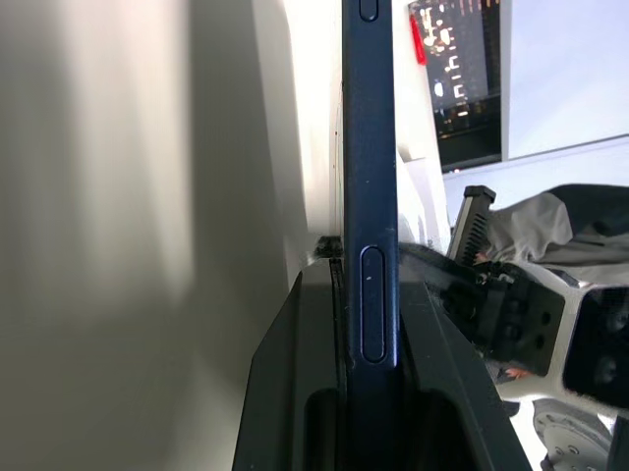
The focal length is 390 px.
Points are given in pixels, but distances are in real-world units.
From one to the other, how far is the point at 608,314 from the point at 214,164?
150 mm

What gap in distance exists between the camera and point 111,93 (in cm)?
8.4

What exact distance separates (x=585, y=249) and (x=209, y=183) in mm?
925

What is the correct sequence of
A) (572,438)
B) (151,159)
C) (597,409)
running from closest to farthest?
(151,159), (597,409), (572,438)

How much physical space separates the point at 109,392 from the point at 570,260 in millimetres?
943

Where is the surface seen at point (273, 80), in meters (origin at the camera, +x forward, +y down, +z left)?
(0.166, -0.067, 0.018)

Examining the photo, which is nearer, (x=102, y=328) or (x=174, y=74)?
(x=102, y=328)

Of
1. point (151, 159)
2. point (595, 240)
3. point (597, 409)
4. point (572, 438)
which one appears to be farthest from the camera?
point (595, 240)

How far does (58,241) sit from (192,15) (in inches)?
3.33

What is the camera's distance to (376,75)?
68 millimetres

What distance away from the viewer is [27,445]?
6.2cm

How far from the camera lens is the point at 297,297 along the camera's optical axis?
7.9 centimetres

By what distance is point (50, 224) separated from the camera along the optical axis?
70 mm

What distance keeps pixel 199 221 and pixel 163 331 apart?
3.1 centimetres

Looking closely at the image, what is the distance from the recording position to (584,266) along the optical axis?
807mm

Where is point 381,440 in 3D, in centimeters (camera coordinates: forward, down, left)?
(6.0, 3.2, -1.0)

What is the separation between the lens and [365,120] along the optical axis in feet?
0.219

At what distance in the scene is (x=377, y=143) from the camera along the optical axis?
6.6cm

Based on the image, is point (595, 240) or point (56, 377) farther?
point (595, 240)

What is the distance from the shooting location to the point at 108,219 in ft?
0.262

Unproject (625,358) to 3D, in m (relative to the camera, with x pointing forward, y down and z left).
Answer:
(0.132, 0.043, -0.108)

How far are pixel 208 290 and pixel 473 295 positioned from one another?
0.121m

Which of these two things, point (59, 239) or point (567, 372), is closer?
point (59, 239)
